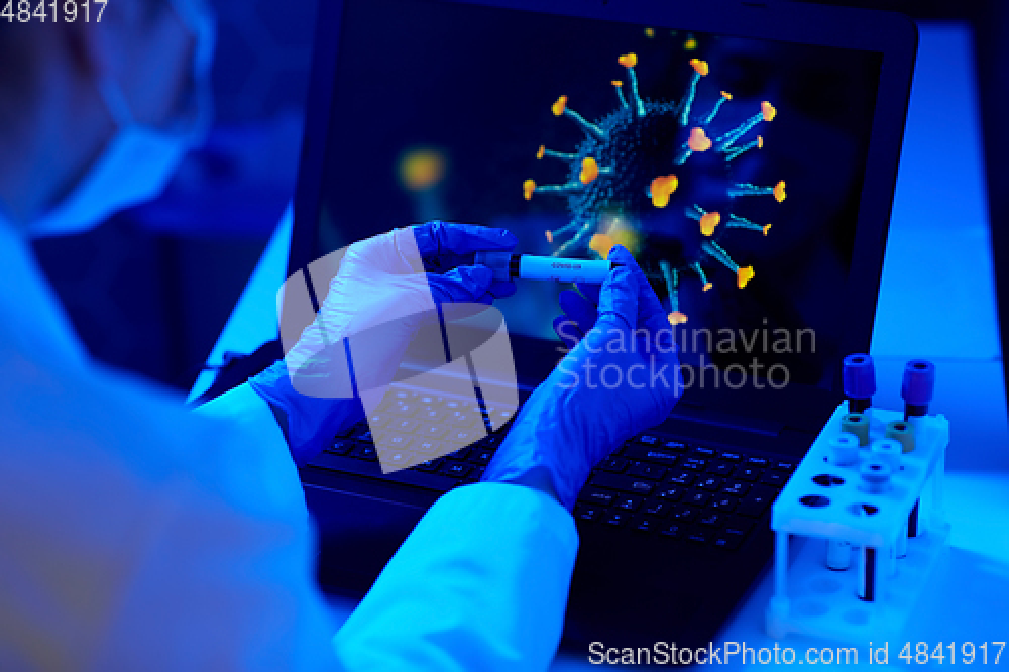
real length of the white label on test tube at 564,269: 63 mm.
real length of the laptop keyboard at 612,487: 291 mm.
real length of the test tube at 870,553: 82 mm.
